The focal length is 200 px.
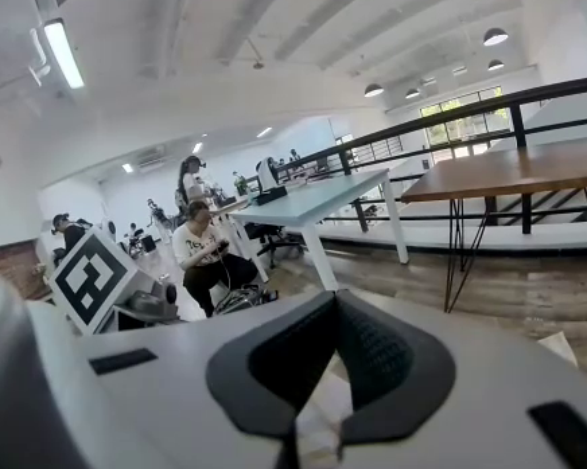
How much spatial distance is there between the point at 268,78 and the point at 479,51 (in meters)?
6.066

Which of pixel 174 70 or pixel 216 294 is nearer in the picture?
pixel 216 294

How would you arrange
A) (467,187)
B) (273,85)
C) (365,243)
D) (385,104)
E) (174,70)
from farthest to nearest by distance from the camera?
(385,104) > (273,85) > (174,70) > (365,243) > (467,187)

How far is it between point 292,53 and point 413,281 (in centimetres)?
512.1

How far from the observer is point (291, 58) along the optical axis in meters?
3.879

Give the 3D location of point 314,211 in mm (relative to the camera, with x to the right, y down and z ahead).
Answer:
(93, -103, 924)

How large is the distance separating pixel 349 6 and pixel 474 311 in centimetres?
484.2

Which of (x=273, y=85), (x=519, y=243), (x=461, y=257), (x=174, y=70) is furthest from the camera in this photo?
(x=273, y=85)

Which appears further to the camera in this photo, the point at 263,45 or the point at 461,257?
the point at 263,45

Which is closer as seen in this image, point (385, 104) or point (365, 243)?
point (365, 243)

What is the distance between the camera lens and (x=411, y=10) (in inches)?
83.62

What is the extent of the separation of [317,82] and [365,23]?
1.985 m

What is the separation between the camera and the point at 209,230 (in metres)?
1.833

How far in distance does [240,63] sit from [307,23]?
1658 millimetres

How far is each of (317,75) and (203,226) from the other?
5124 mm

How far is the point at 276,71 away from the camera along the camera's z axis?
12.831 ft

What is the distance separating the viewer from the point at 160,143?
318.6cm

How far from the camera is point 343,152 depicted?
1691mm

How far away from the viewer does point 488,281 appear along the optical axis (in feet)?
2.860

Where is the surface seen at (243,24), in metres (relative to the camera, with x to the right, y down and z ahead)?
(-1.052, -3.374, 2.351)

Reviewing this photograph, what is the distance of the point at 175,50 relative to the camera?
2.267m

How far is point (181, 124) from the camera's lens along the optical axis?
3.279 metres

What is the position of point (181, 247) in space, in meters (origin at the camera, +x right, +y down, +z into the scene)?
(-0.925, 0.131, 1.663)
